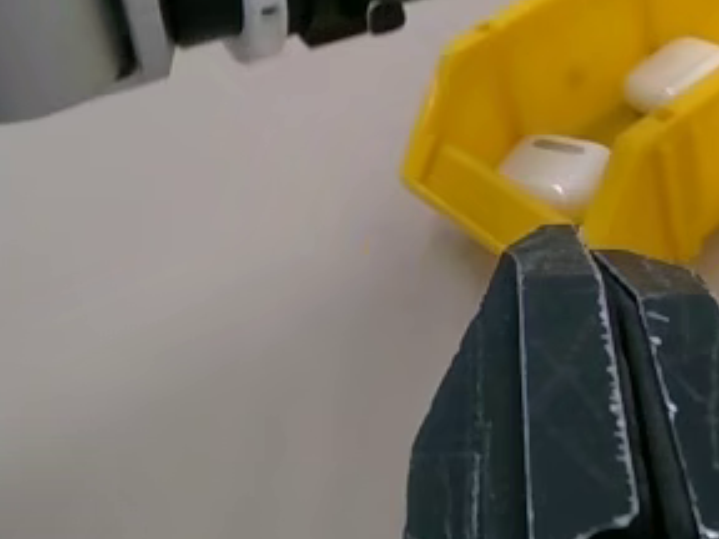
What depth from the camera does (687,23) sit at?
439mm

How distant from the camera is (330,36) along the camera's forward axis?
327mm

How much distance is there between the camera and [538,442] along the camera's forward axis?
62 mm

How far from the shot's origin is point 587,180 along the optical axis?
39.0cm

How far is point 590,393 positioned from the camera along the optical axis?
65 millimetres

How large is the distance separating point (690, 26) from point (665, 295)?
0.404 m

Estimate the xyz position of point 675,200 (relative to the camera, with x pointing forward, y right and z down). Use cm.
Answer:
(33.8, 11.2, -2.4)

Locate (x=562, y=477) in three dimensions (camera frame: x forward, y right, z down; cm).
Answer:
(6.0, 1.2, 1.3)

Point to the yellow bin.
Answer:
[642, 118]

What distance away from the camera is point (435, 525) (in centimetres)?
6.2

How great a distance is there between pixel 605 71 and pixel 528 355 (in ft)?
1.289

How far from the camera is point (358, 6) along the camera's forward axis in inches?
12.45

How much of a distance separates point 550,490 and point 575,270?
0.074ft

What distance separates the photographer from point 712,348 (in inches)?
2.69
